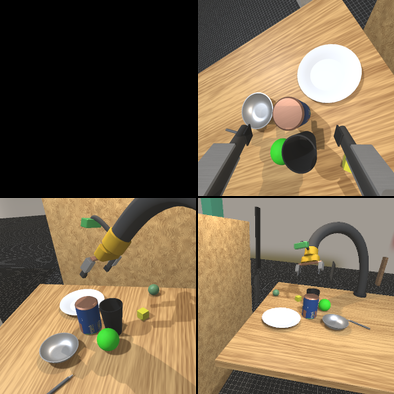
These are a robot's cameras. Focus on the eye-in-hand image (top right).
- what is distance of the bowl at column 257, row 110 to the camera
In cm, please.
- approximately 36.1 cm
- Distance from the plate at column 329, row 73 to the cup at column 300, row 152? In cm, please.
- approximately 23.8 cm
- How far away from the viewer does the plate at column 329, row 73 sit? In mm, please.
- approximately 312 mm
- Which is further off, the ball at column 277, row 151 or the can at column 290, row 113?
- the ball
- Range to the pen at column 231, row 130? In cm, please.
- approximately 37.2 cm
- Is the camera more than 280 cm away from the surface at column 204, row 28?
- no
